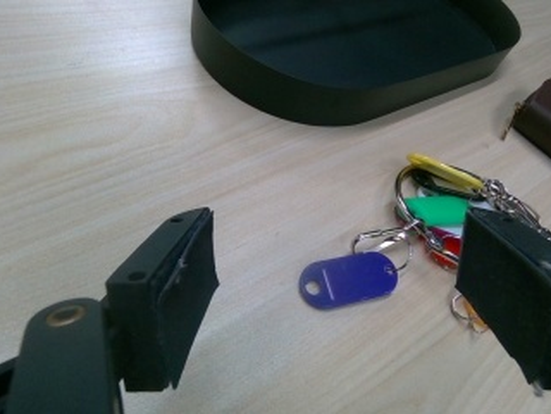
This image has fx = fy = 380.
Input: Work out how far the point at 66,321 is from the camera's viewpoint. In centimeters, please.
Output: 6.6 cm
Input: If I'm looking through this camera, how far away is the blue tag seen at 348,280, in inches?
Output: 6.5 in
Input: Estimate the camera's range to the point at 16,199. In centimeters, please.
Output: 16.1 cm
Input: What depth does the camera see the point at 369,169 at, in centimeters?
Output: 21.3 cm
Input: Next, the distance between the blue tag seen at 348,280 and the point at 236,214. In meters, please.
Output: 0.060 m
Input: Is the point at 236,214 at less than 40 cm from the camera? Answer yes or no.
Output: yes
